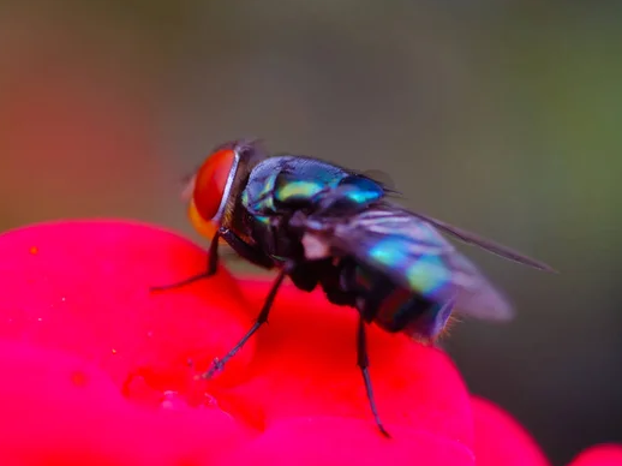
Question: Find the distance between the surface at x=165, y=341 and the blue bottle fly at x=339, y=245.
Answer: 0.6 cm

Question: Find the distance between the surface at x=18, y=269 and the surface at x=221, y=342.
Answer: 0.6 cm

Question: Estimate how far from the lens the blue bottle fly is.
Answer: 4.5 cm

